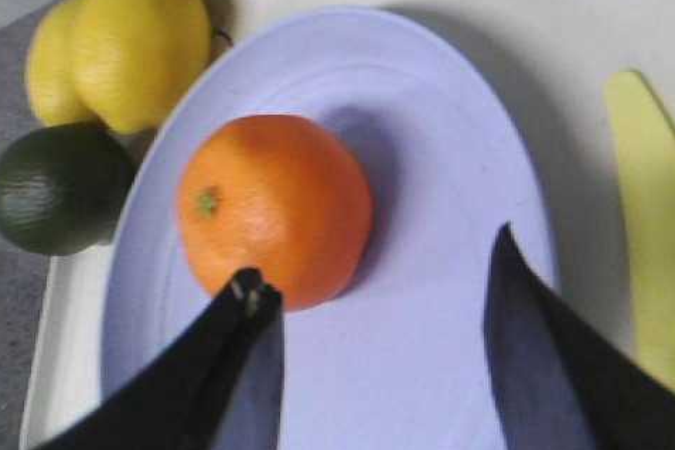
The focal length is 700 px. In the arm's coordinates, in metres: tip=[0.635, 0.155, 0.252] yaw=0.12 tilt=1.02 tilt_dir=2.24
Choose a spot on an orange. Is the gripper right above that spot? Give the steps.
Orange: pixel (273, 195)
Where the gripper would land: (650, 371)
Error right in the picture ≈ -0.084 m
Error up in the picture ≈ 0.055 m
Picture right, in the arm's axes = (cos(yaw), sin(yaw)) = (cos(0.12), sin(0.12)) = (0.993, 0.120)
Picture up, in the arm's axes = (-sin(yaw), cos(yaw)) = (-0.120, 0.993)
Move = error right * picture right + error up * picture up = -0.084 * (0.993, 0.120) + 0.055 * (-0.120, 0.993) = (-0.090, 0.045) m
Goal = tip + move = (0.635, 0.155) + (-0.090, 0.045) = (0.545, 0.200) m
Distance to move = sqrt((-0.090)^2 + 0.045^2) = 0.101 m
Lined up (within 0.02 m)? 0.101 >= 0.02, so no
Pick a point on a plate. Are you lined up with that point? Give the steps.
Plate: pixel (387, 374)
Where the gripper would land: (650, 371)
Error right in the picture ≈ -0.092 m
Error up in the picture ≈ 0.007 m
Picture right, in the arm's axes = (cos(yaw), sin(yaw)) = (cos(0.12), sin(0.12)) = (0.993, 0.120)
Picture up, in the arm's axes = (-sin(yaw), cos(yaw)) = (-0.120, 0.993)
Move = error right * picture right + error up * picture up = -0.092 * (0.993, 0.120) + 0.007 * (-0.120, 0.993) = (-0.092, -0.004) m
Goal = tip + move = (0.635, 0.155) + (-0.092, -0.004) = (0.543, 0.151) m
Distance to move = sqrt((-0.092)^2 + (-0.004)^2) = 0.092 m
Lined up (within 0.02 m)? 0.092 >= 0.02, so no
